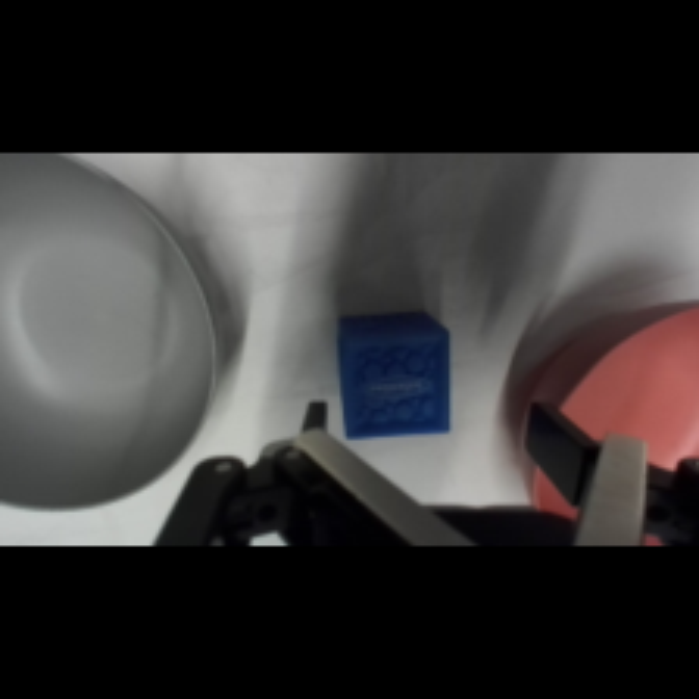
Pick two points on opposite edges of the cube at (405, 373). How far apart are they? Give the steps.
Physical size ≈ 5.5 cm
Opposite edges: (340, 378), (449, 370)
Size in pixels = √((449 − 340)² + (378 − 370)²) = 109 px
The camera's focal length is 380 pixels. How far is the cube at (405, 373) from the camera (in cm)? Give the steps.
Distance = focal length × physical size / size in pixels = 380 × 5.5 / 109 = 19.2 cm
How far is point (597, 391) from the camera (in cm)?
24.6
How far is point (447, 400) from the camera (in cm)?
19.6
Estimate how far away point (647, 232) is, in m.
0.222
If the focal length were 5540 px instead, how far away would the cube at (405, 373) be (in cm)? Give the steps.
Distance = focal length × physical size / size in pixels = 5540 × 5.5 / 109 = 279.5 cm
